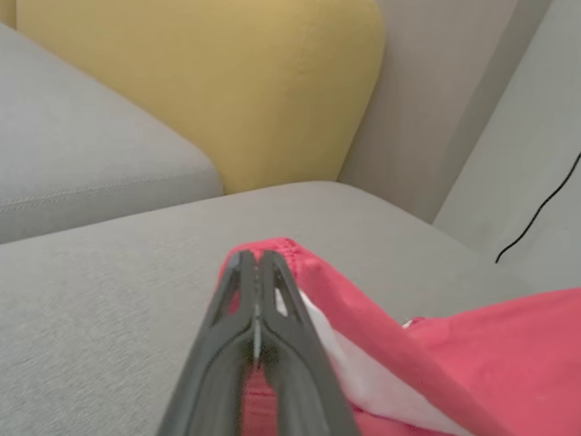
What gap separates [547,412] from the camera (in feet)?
0.636

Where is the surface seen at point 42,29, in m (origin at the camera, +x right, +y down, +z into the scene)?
(-0.686, -0.526, 1.081)

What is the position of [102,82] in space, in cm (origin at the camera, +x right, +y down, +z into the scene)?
(-44.8, -32.4, 94.7)

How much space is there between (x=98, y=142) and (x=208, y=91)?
9.43 inches

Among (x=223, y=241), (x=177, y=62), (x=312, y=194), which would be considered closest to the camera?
(x=223, y=241)

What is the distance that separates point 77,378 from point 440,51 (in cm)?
82.3

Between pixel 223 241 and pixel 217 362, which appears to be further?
pixel 223 241

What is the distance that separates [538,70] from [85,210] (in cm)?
97.1

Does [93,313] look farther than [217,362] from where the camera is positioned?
Yes

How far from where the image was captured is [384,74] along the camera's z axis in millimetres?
883

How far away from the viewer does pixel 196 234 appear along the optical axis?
43.5 cm

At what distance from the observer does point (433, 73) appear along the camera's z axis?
0.825m

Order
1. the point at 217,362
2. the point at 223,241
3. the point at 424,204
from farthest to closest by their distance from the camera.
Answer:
the point at 424,204, the point at 223,241, the point at 217,362

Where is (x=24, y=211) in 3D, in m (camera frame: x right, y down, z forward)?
(-0.319, -0.009, 0.461)

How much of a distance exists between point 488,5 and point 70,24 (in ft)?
3.102

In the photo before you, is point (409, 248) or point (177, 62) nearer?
point (409, 248)

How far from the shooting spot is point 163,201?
0.628m

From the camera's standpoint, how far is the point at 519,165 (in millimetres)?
994

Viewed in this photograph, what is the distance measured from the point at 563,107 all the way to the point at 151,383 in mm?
1020

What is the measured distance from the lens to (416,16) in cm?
82.4

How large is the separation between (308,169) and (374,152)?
0.552ft

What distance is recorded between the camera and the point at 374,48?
80.7cm

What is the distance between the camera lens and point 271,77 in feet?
2.261
